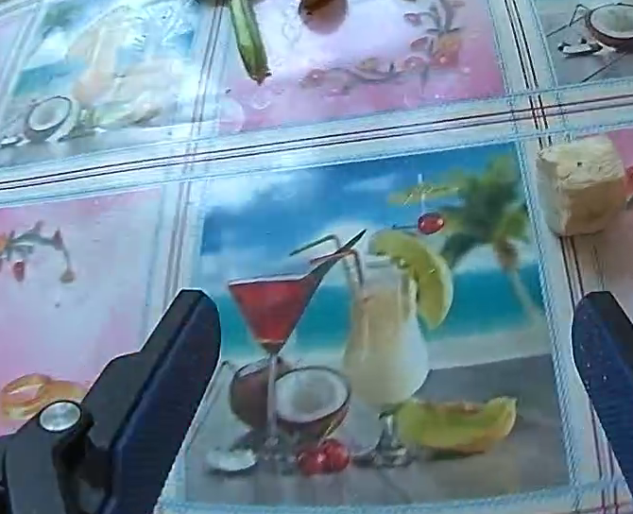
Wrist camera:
(1) What depth does the camera see the surface at (435, 225) at?
Solution: 19.8cm
(2) The surface at (501, 48) and the surface at (162, 325): which one is nearer to the camera?
Solution: the surface at (162, 325)
(3) The surface at (614, 53) is how far from the surface at (162, 325)?
Solution: 20.1cm
